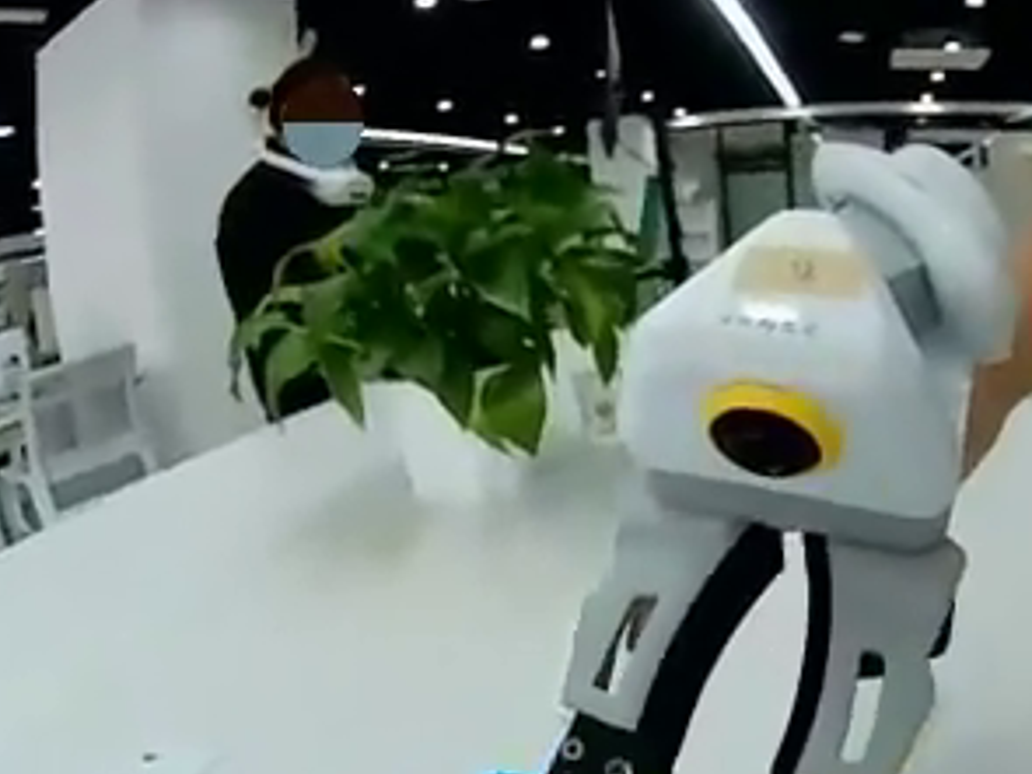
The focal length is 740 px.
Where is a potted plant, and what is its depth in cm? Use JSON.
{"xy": [453, 292], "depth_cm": 58.5}
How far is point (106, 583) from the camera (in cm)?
56.5
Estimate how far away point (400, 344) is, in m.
0.58
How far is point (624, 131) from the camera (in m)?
2.00
